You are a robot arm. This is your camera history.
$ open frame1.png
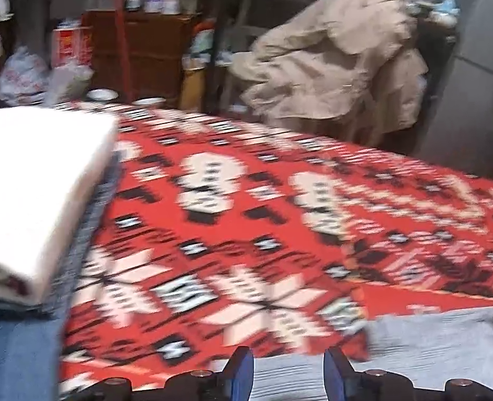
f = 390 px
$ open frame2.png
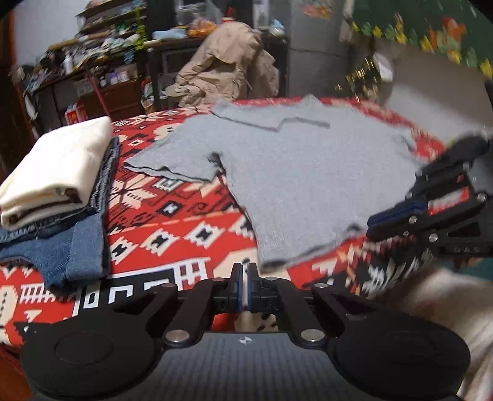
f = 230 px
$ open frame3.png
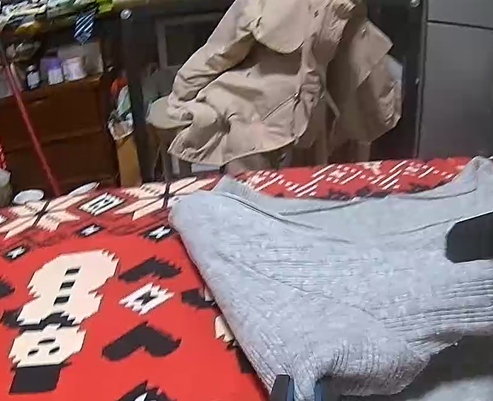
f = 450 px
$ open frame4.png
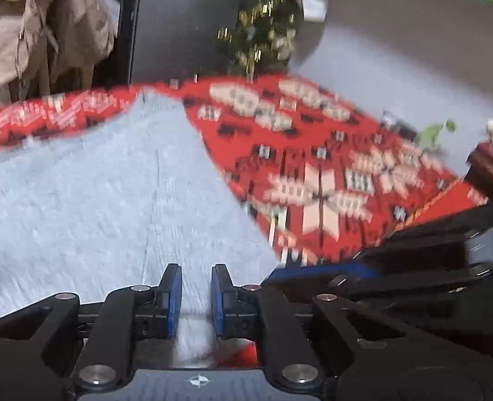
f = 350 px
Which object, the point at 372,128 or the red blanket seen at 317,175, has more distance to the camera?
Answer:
point at 372,128
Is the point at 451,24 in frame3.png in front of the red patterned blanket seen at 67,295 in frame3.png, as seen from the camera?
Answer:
No.
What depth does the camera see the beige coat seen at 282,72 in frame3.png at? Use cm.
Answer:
93.3
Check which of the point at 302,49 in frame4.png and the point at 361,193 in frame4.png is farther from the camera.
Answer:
point at 302,49 in frame4.png
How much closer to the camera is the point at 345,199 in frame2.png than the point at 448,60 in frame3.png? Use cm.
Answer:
112.0
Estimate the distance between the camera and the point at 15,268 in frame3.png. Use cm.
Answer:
32.7
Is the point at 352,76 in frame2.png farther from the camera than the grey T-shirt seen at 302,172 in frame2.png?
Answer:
Yes.
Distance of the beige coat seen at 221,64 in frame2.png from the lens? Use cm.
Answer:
94.1
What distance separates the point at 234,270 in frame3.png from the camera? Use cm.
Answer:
25.3
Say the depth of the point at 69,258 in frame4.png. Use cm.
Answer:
16.0
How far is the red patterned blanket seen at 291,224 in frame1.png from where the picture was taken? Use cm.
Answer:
39.6
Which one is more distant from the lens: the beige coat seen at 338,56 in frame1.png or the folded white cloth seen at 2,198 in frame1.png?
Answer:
beige coat
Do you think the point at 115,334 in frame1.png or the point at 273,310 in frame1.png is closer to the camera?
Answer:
point at 115,334 in frame1.png
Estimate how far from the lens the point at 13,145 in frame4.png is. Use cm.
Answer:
25.0
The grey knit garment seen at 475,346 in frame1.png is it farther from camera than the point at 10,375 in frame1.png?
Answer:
Yes.
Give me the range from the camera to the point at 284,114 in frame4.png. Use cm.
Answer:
42.1
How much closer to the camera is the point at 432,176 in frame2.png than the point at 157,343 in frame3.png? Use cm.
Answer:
8.5
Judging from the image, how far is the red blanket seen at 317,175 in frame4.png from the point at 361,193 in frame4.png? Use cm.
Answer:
4.6
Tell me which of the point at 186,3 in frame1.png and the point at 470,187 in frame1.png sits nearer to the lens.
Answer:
point at 470,187 in frame1.png
